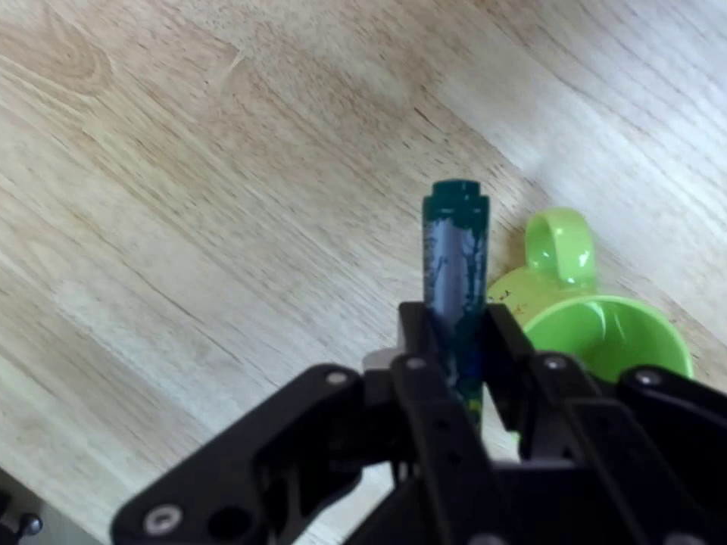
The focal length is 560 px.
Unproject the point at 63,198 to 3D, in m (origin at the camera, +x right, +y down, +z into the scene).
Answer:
(-0.187, -0.046, 0.345)

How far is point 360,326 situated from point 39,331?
0.21m

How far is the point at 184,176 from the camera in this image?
33.8 cm

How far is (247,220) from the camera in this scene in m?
0.34

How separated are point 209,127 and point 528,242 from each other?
0.20m

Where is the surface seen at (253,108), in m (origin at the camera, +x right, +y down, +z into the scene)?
(-0.065, -0.097, 0.328)

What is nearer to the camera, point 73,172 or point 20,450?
point 73,172

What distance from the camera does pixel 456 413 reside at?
100 millimetres

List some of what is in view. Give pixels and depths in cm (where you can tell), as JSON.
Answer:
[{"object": "mug", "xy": [638, 325]}, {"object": "marker", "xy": [457, 241], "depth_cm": 15.4}]

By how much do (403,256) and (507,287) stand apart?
66mm

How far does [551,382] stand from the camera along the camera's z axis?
12.0 centimetres

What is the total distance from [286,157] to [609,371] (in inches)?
8.89

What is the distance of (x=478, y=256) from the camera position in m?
0.16

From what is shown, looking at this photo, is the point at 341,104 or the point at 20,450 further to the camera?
the point at 20,450

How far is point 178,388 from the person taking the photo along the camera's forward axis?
365 mm

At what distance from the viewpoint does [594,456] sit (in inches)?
3.54

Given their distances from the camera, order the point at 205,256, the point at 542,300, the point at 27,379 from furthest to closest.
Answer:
1. the point at 27,379
2. the point at 205,256
3. the point at 542,300

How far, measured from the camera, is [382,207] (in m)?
0.34
